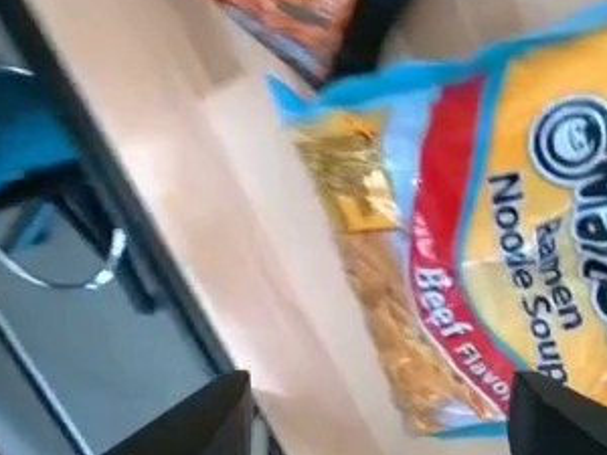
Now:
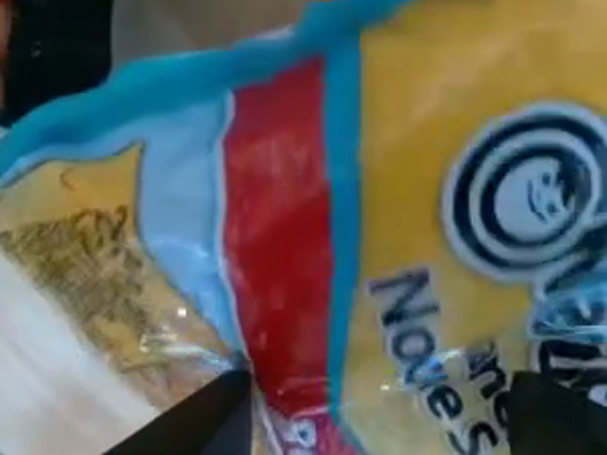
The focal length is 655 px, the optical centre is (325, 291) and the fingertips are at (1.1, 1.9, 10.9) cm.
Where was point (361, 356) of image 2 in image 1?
[477, 224]
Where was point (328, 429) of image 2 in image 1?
[451, 279]
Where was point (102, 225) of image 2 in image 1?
[361, 140]
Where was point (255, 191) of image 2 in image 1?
[440, 130]
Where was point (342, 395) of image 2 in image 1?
[463, 255]
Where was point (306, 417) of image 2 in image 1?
[440, 267]
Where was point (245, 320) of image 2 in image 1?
[418, 198]
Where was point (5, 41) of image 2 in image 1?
[336, 49]
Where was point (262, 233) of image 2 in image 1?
[443, 148]
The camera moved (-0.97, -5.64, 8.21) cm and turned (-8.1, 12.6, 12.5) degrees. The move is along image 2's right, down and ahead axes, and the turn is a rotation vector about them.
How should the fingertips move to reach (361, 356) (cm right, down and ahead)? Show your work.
In image 1: (477, 224)
Lens distortion: small
Without the rotation = (477, 224) rotated by (8.1, -12.6, -12.5) degrees = (305, 115)
Shift in y = 115 - 356 = -241 px
Pixels from centre = 115 - 291 = -176 px
Depth = (focal length × move down - pixels from centre × move ahead) / shift = (655 × (-5.64) - (-176) × 8.21) / (-241) = (-3694.2 - (-1444.96)) / (-241) = -2249.24 / (-241) = 9.3 cm
Right of the camera = (x - centre x) × depth / focal length = (361 - 325) × 9.3 / 655 = 0.5 cm
Down from the camera = (y - centre y) × depth / focal length = (356 - 291) × 9.3 / 655 = 0.9 cm
From the fingertips = (right, down, depth) - fingertips = (0.5, 0.9, 9.3) - (1.1, 1.9, 10.9) = (-0.6, -1.0, -1.6) cm
Between the fingers? maybe
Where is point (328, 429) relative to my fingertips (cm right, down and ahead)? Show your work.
In image 1: (451, 279)
Lens distortion: small
Without the rotation = (451, 279) rotated by (8.1, -12.6, -12.5) degrees = (291, 175)
Shift in y = 175 - 429 = -254 px
Pixels from centre = 175 - 291 = -116 px
Depth = (focal length × move down - pixels from centre × move ahead) / shift = (655 × (-5.64) - (-116) × 8.21) / (-254) = (-3694.2 - (-952.36)) / (-254) = -2741.84 / (-254) = 10.8 cm
Right of the camera = (x - centre x) × depth / focal length = (328 - 325) × 10.8 / 655 = 0.0 cm
Down from the camera = (y - centre y) × depth / focal length = (429 - 291) × 10.8 / 655 = 2.3 cm
From the fingertips = (right, down, depth) - fingertips = (0.0, 2.3, 10.8) - (1.1, 1.9, 10.9) = (-1.1, 0.4, -0.1) cm
Between the fingers? yes
